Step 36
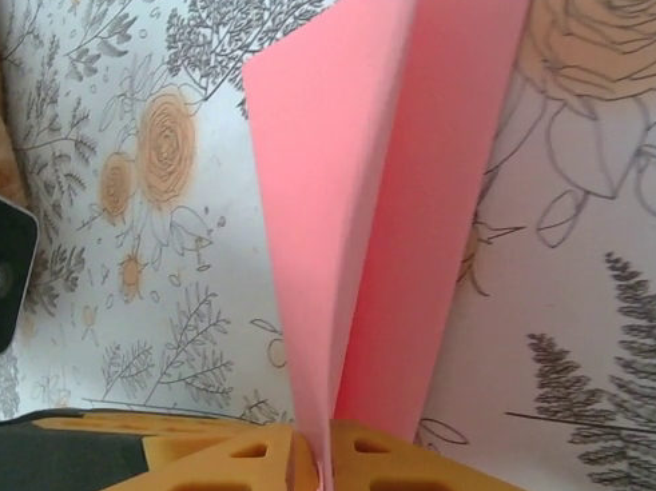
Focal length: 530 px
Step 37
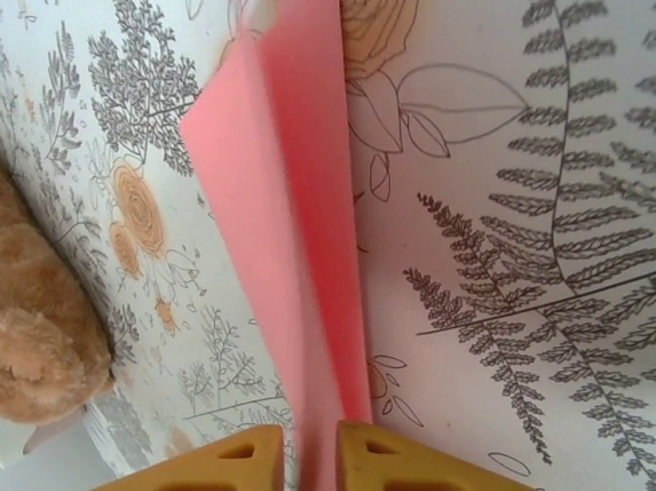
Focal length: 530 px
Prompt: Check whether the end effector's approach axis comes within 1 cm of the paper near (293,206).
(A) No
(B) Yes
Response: (A) No

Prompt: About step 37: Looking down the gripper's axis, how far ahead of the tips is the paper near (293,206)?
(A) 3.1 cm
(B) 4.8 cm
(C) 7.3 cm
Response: (B) 4.8 cm

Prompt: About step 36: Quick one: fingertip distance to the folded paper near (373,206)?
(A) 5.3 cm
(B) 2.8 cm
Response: (A) 5.3 cm

